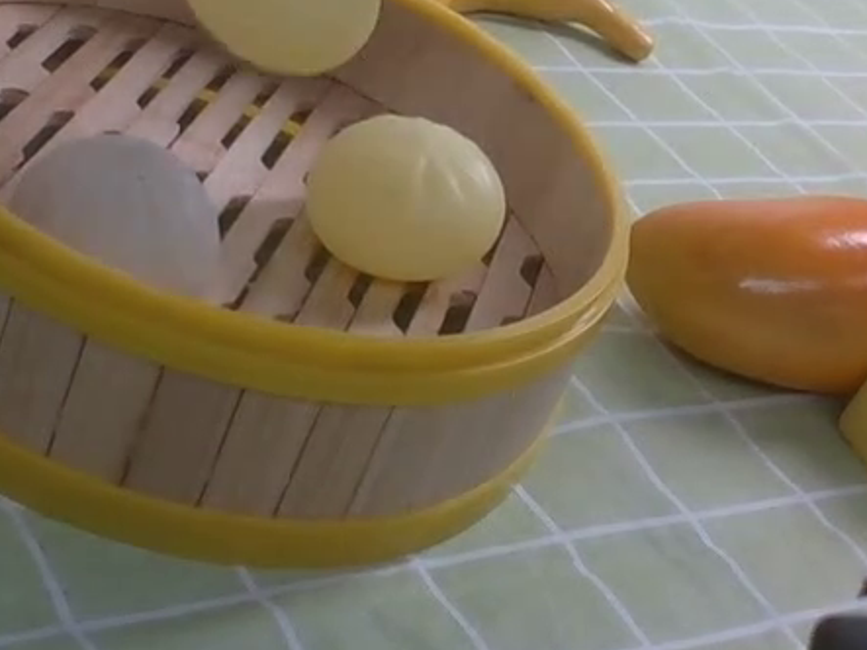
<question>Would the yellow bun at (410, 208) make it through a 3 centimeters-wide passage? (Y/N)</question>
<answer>N</answer>
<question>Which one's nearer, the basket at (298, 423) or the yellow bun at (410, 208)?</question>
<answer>the basket</answer>
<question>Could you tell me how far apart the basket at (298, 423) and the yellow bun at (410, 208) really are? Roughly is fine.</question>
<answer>4 inches</answer>
